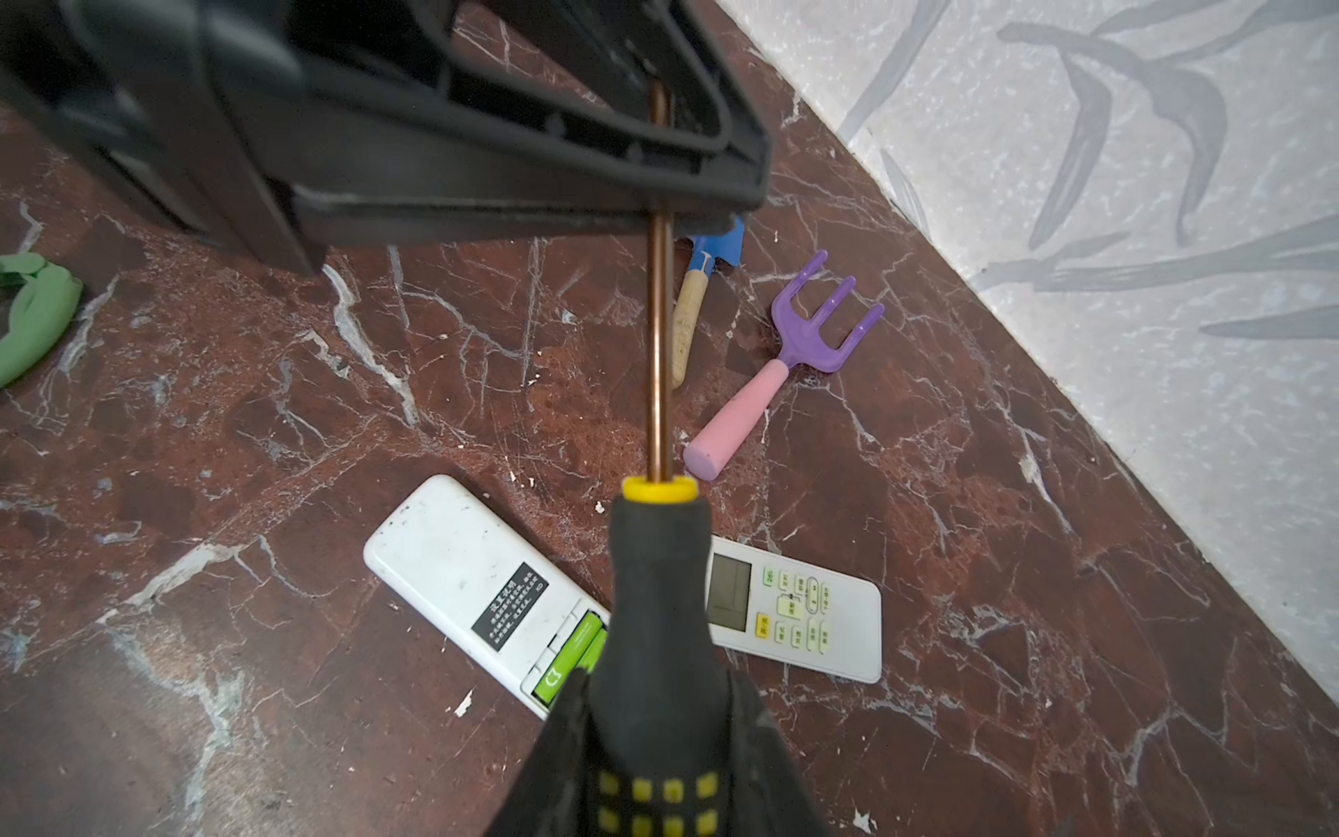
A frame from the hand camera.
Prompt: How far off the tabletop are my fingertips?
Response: 6.8 inches

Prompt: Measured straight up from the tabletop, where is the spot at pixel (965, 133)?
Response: 2.4 inches

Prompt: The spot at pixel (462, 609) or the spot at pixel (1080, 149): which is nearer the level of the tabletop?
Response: the spot at pixel (462, 609)

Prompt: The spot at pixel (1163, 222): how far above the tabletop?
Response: 4.4 inches

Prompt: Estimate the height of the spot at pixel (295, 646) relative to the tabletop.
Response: 0.0 inches

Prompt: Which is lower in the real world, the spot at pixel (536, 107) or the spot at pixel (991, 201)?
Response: the spot at pixel (991, 201)

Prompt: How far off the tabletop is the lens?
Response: 10.9 inches

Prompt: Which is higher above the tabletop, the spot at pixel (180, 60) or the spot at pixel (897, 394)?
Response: the spot at pixel (180, 60)

